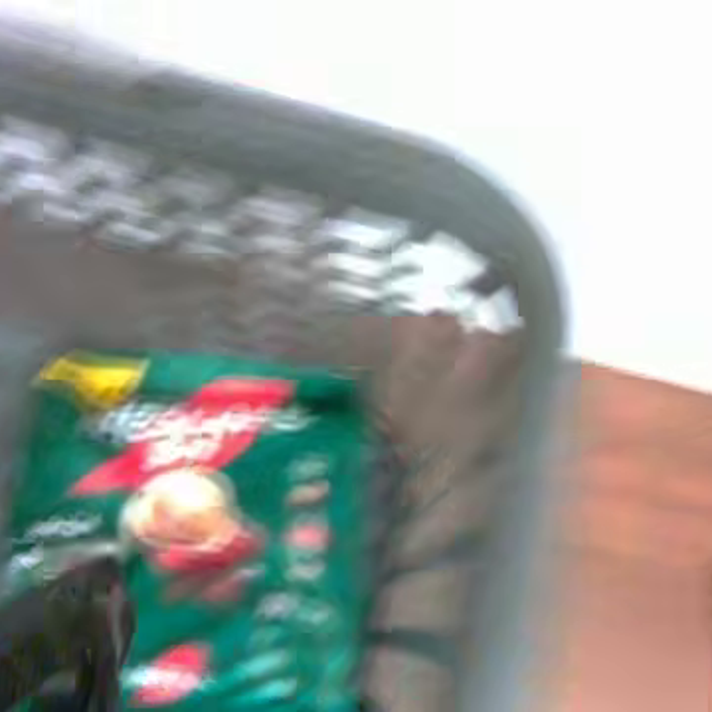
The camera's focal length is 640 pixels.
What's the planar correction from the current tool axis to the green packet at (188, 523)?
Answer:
157 mm to the left, 180 mm down
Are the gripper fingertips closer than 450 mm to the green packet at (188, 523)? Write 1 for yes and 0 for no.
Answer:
1
